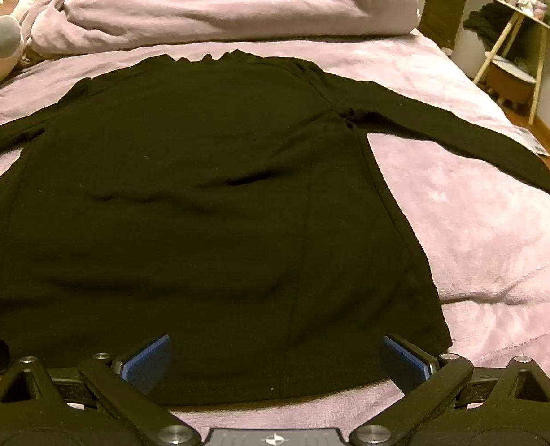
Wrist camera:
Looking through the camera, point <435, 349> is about 8 in away.
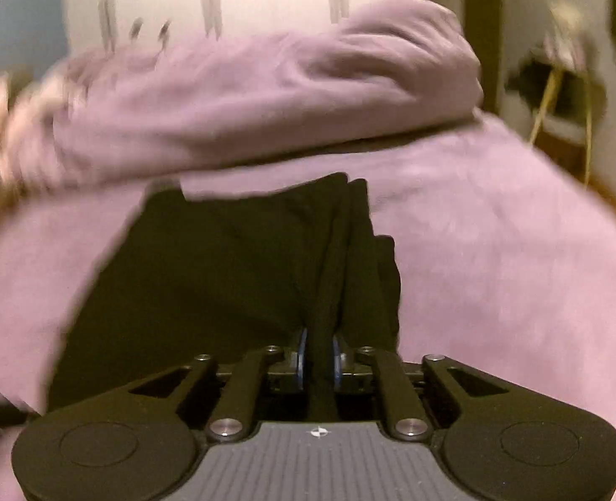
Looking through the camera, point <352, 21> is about 16 in away.
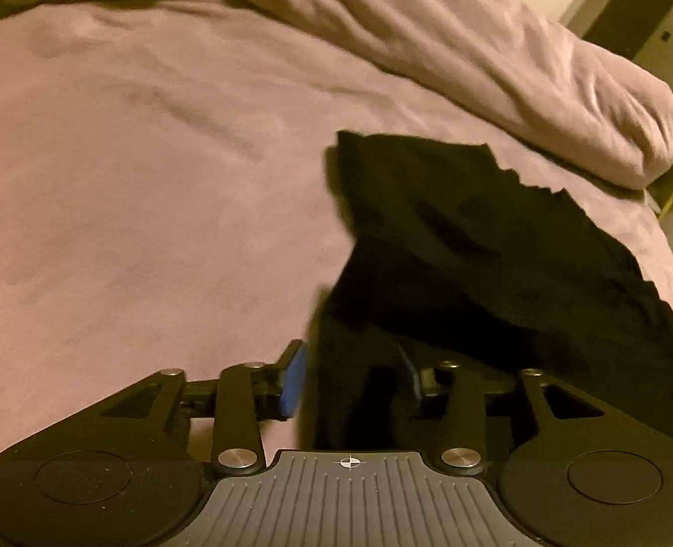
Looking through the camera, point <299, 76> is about 14 in away.
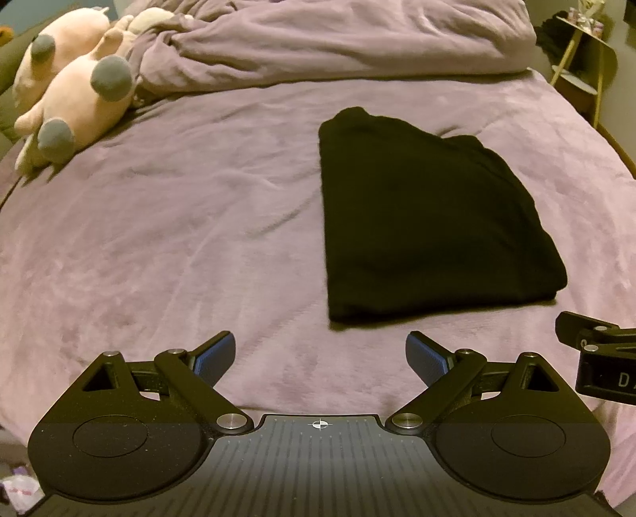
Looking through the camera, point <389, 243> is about 9 in away.
